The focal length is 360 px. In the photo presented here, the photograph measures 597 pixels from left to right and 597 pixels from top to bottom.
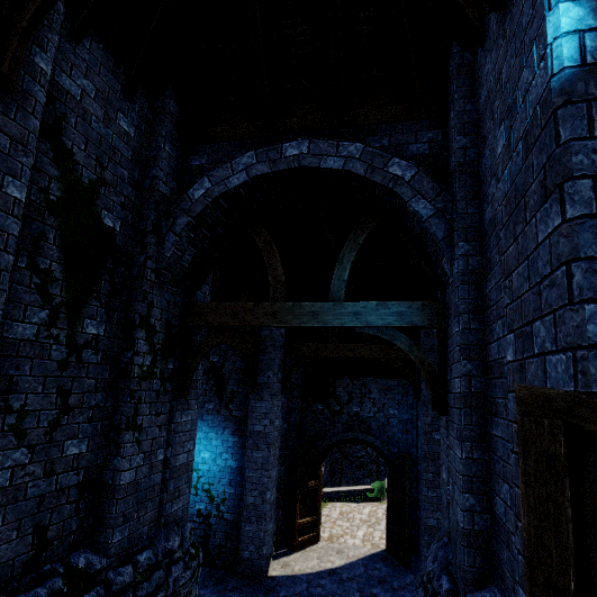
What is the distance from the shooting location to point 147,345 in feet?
18.3

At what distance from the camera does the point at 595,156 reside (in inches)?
61.4

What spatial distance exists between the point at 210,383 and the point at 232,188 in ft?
26.2

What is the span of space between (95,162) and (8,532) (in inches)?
178

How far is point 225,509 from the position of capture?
10917mm

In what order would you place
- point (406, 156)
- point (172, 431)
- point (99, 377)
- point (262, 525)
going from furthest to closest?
point (262, 525) → point (172, 431) → point (406, 156) → point (99, 377)

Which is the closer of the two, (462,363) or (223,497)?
(462,363)

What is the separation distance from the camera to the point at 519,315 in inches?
81.9

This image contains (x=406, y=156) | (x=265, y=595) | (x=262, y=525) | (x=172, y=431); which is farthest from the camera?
(x=262, y=525)

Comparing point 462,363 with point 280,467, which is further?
point 280,467

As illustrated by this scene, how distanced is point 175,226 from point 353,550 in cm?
1230

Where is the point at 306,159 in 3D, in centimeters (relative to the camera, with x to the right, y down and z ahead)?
(14, -208, 559)

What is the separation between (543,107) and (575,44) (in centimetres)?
26

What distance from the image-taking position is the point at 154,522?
5.57 m

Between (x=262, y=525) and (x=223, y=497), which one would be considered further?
(x=223, y=497)

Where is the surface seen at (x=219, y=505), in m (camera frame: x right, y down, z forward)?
(-2.44, 6.52, 11.00)

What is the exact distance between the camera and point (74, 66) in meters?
4.91

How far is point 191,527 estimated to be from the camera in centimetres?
640

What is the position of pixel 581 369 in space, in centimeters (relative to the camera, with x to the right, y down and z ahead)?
(115, 29, 139)

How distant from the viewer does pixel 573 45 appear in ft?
5.61

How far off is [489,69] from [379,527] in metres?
15.7

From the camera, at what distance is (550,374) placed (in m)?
1.64

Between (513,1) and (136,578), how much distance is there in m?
7.29
